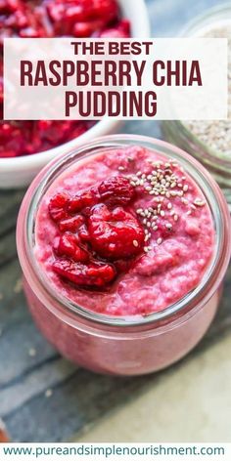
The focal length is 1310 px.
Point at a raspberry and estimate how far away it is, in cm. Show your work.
Location: (85, 272)
Edge pixels: (53, 268), (115, 276)
Apparent size = sqrt((115 - 53)**2 + (276 - 268)**2) = 63 px
True size ~ 2.3 cm
Distance from the camera = focal length * true size / apparent size = 1310 * 2.3 / 63 = 47.8 cm
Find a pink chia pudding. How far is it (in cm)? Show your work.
Location: (124, 233)
Edge pixels: (36, 239), (212, 226)
Apparent size = sqrt((212 - 36)**2 + (239 - 226)**2) = 176 px
True size ~ 6.6 cm
Distance from the camera = focal length * true size / apparent size = 1310 * 6.6 / 176 = 49.1 cm
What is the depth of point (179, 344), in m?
0.53
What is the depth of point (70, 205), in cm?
49.1
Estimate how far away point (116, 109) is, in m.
0.54
